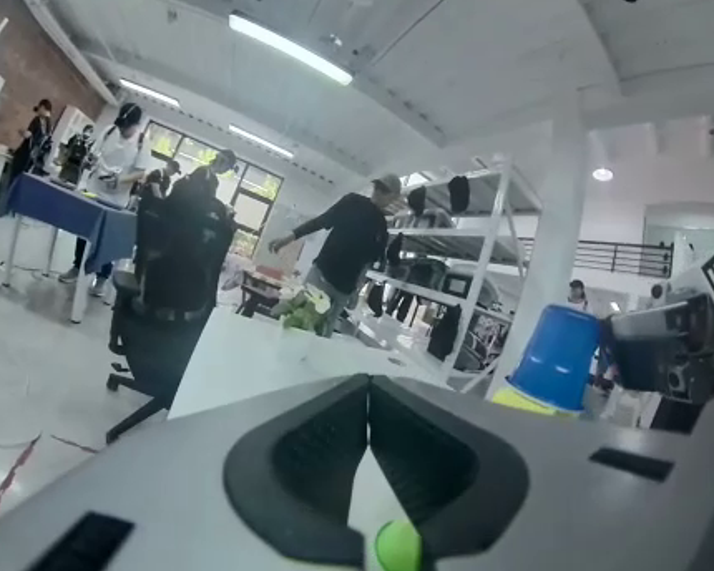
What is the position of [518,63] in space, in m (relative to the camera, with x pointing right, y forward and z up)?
(1.281, 1.303, 1.712)

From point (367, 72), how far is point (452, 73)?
864 mm

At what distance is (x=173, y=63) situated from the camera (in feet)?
7.623

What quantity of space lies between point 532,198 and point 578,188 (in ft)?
1.154

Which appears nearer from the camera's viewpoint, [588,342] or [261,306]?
[588,342]

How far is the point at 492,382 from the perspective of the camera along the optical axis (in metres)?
1.489

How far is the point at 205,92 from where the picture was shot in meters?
2.821

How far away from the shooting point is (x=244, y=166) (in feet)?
14.824

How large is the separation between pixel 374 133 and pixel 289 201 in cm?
245.2

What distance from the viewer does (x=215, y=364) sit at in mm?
354

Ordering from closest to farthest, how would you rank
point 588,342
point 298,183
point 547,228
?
point 588,342 < point 547,228 < point 298,183

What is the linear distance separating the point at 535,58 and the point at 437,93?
101.5 cm

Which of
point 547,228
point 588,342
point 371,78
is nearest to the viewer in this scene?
point 588,342

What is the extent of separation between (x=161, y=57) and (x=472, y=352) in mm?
5100

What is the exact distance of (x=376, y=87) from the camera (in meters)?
2.147

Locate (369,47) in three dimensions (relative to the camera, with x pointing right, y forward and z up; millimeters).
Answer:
(99, 1671, 2128)

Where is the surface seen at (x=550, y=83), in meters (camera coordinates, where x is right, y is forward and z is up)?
(1.588, 1.331, 1.604)

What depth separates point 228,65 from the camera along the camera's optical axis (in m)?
2.286

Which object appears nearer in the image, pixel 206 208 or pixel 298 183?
pixel 206 208

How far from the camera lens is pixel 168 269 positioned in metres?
1.031

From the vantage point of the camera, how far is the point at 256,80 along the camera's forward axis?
2534 millimetres

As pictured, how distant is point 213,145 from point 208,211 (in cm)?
425.6

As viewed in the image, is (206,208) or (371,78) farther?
(371,78)
